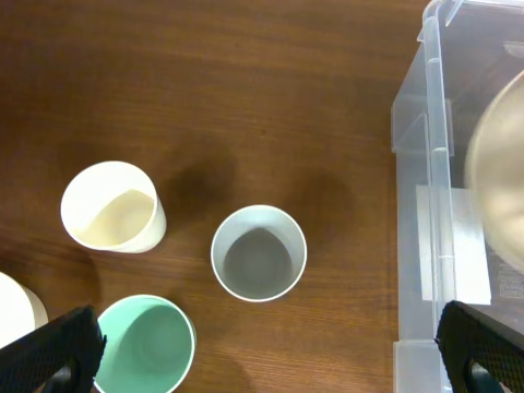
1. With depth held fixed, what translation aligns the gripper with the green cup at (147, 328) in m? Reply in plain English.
Shift it 0.120 m to the left and 0.186 m down.
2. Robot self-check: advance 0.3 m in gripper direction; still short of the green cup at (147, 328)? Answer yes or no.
No
